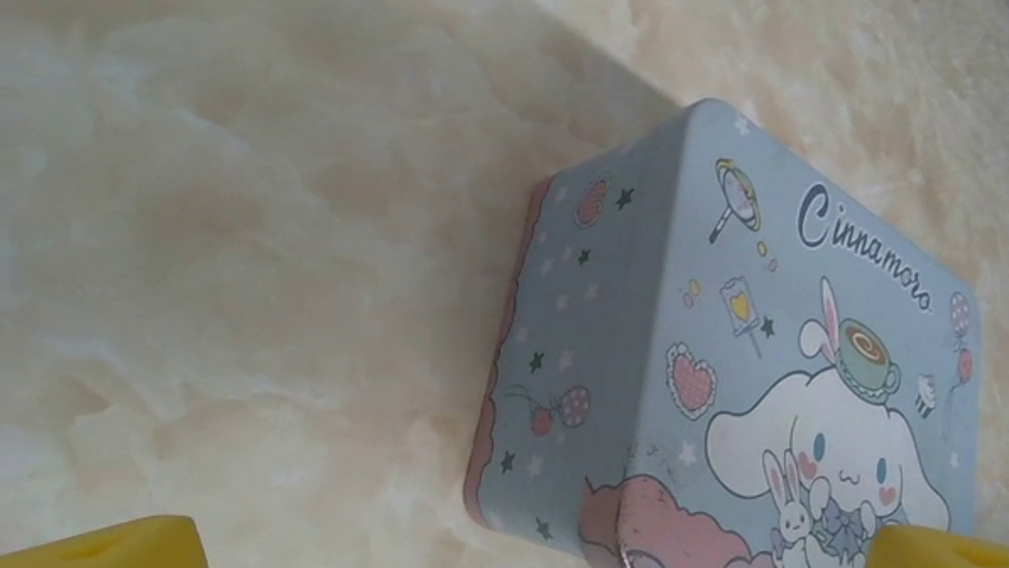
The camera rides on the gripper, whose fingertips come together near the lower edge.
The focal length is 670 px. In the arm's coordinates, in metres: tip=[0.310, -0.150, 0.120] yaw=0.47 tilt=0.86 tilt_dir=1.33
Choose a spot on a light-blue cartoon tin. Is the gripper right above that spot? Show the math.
Light-blue cartoon tin: pixel (744, 393)
Where the gripper would land: (293, 487)
Offset right in the picture ≈ 0.092 m
Offset up in the picture ≈ 0.026 m
Picture right, in the arm's axes = (cos(yaw), sin(yaw)) = (cos(0.47), sin(0.47)) = (0.892, 0.453)
Picture up, in the arm's axes = (-sin(yaw), cos(yaw)) = (-0.453, 0.892)
Move = offset right × picture right + offset up × picture up = 0.092 × (0.892, 0.453) + 0.026 × (-0.453, 0.892) = (0.070, 0.065) m
New position = tip + move = (0.310, -0.150) + (0.070, 0.065) = (0.380, -0.085) m
Length of the move = √(0.070² + 0.065²) = 0.096 m
Lined up (within 0.02 m)? 0.096 ≥ 0.02, so no
